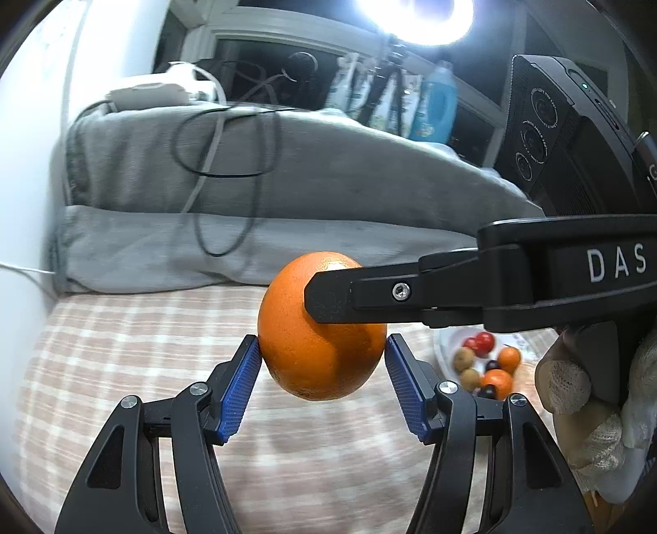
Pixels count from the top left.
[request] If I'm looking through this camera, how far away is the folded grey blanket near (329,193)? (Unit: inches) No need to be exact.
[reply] 12 in
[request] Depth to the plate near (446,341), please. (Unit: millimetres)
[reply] 253 mm
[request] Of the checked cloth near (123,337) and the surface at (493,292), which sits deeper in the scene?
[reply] The checked cloth near (123,337)
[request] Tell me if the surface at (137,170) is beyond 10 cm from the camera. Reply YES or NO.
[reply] YES
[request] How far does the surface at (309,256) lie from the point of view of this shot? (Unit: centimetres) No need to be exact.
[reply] 12 cm
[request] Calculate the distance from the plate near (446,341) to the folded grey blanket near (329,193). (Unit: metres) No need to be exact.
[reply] 0.23 m
